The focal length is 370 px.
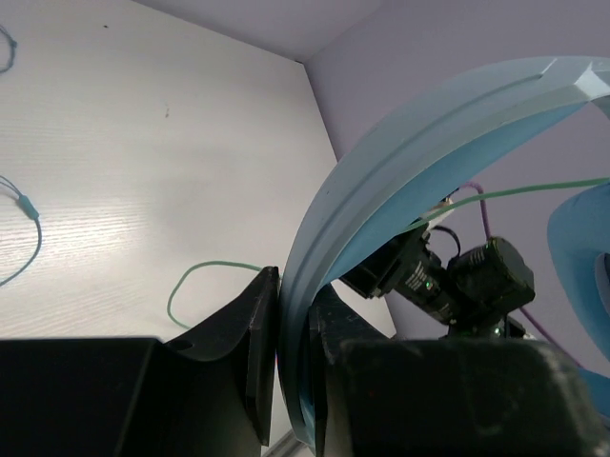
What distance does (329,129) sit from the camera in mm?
928

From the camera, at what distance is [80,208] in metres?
0.42

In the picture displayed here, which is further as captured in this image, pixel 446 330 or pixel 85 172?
pixel 446 330

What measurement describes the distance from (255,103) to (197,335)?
713mm

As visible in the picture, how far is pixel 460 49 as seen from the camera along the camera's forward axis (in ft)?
2.39

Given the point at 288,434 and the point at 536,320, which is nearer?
the point at 288,434

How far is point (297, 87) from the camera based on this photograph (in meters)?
0.88

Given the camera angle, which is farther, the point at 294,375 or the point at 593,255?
the point at 593,255

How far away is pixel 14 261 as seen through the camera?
1.169 feet

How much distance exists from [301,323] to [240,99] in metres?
0.67

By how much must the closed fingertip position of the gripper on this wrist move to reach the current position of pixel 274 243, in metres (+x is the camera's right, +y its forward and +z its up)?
(-0.051, 0.502, 0.000)

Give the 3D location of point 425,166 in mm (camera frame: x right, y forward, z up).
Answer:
(28, 90, 16)

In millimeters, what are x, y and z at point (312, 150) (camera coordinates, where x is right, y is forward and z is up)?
(10, 837, 186)

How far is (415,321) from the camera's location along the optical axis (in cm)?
87.3

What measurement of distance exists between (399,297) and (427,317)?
2.99 inches

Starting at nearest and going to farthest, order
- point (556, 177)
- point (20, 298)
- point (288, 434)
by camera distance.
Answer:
point (20, 298), point (288, 434), point (556, 177)

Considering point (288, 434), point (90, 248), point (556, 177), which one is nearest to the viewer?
point (90, 248)

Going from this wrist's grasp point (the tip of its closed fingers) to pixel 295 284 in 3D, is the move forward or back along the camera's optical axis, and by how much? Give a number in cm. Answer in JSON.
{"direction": "back", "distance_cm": 4.6}

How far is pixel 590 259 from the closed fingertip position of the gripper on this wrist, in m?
0.13

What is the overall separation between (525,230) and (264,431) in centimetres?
74.2

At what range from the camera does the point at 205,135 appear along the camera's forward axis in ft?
1.97

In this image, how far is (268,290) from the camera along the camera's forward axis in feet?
0.38

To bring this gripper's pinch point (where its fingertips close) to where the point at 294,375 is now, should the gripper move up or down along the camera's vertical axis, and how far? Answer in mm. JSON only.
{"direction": "down", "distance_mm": 27}

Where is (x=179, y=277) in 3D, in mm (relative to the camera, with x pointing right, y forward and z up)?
(-168, 489, -57)

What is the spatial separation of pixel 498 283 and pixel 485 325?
65 millimetres

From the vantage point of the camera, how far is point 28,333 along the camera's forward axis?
0.35 metres

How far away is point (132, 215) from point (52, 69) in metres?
0.20
